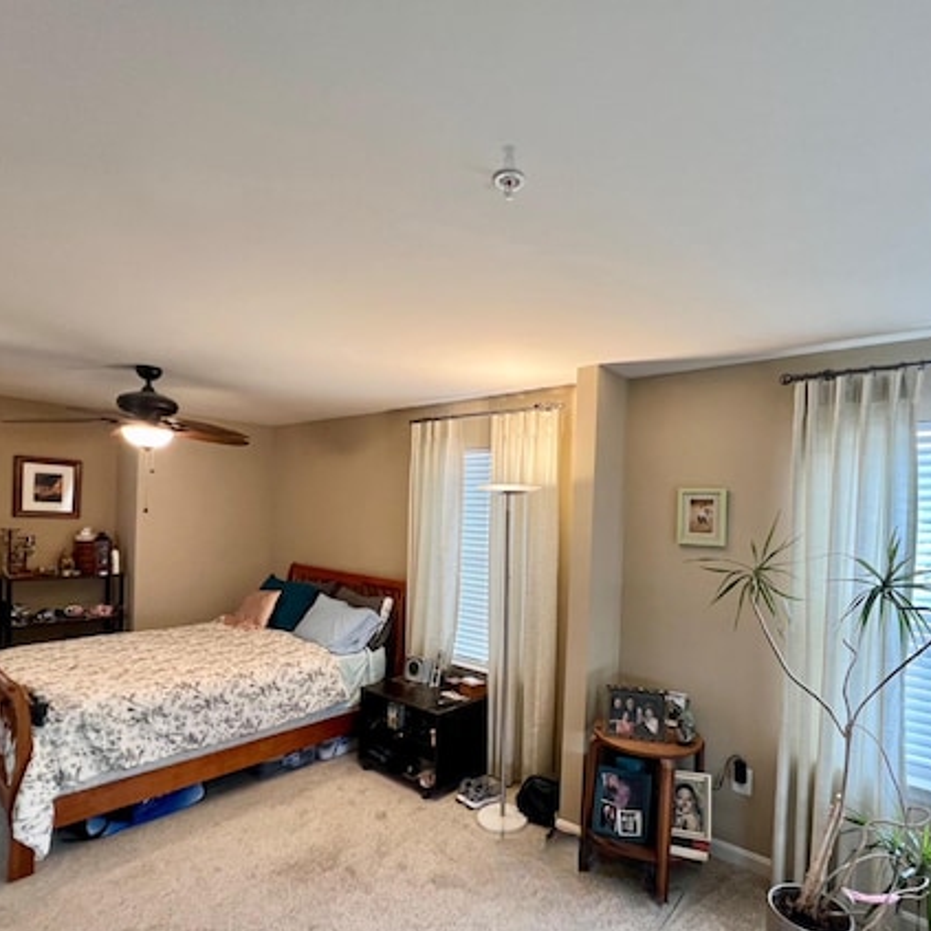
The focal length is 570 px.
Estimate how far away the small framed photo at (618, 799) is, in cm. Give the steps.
Endpoints: (622, 765), (622, 840)
Actual size ≈ 34.6 cm
Size in pixels = 840 - 765 = 75 px
Depth = focal length · actual size / size in pixels = 570 · 34.6 / 75 = 263.0 cm
